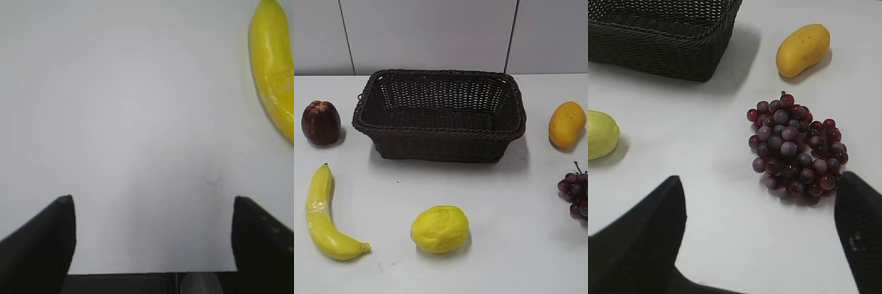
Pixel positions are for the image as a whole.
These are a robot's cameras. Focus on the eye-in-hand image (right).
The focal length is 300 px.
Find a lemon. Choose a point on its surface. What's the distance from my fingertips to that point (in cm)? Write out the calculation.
Where the fingertips would meet: at (762, 199), depth: about 12.1 cm
Lemon: at (591, 134), depth: about 38.7 cm
Forward = object depth - fingertip depth = 38.7 - 12.1 = 26.6 cm
Right of the fingertips: about -22.1 cm
Down from the fingertips: about -2.7 cm
Straight-line distance = sqrt(forward^2 + right^2 + down^2) = sqrt(26.6^2 + (-22.1)^2 + (-2.7)^2) = 34.7 cm
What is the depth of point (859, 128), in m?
0.418
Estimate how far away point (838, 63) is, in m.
0.508
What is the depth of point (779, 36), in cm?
56.5
